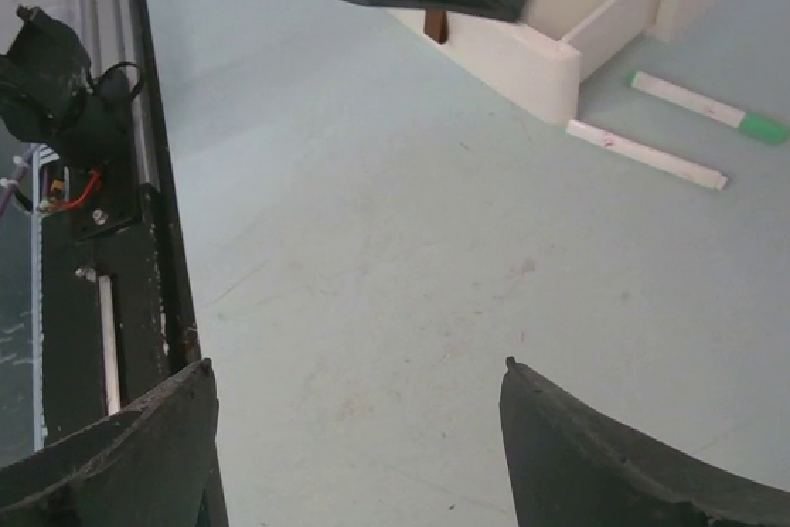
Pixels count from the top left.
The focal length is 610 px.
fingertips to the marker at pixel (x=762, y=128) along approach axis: 29.7 centimeters
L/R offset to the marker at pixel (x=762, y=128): 29.3 centimeters to the right
